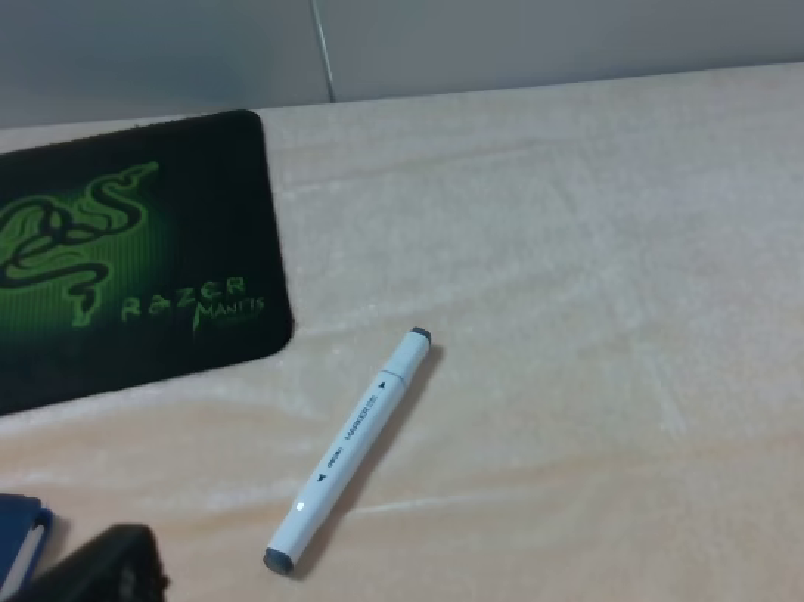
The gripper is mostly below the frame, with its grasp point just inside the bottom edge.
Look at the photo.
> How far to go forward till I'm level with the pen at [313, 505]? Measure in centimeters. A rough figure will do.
25cm.
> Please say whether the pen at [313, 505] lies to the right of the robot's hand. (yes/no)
No.
